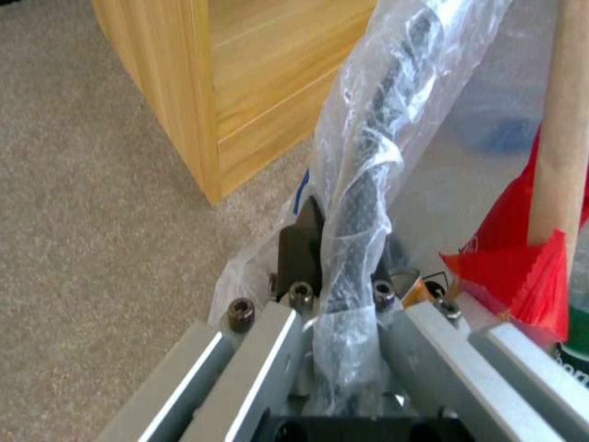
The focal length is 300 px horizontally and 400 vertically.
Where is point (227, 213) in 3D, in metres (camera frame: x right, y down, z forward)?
(-0.101, -0.011, 0.462)

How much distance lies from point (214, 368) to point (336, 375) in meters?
0.039

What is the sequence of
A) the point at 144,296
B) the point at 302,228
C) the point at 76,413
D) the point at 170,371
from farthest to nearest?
the point at 144,296
the point at 76,413
the point at 302,228
the point at 170,371

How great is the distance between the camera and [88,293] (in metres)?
0.377

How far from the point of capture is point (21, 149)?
0.450 metres

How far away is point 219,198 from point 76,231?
19.8 centimetres

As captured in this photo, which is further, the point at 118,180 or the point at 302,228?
the point at 118,180

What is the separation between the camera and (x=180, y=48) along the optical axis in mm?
312

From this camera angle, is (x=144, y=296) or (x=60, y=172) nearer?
(x=144, y=296)

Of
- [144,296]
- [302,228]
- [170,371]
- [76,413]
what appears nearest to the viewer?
[170,371]

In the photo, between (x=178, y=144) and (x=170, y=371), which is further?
(x=178, y=144)

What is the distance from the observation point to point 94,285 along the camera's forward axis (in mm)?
383

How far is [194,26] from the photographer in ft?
0.890

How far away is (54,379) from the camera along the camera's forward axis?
0.332 meters

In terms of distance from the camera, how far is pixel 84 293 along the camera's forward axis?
1.236 feet

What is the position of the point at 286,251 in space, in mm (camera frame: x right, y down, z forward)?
(-3, 9, 120)

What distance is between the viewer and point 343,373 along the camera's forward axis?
0.095 m

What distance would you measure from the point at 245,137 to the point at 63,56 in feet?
1.326

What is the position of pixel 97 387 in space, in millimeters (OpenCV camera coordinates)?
(-220, 140, 335)

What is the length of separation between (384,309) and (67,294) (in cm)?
41.8

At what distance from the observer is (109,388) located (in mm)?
336

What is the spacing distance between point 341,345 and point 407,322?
0.021 meters

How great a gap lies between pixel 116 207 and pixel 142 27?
0.193m
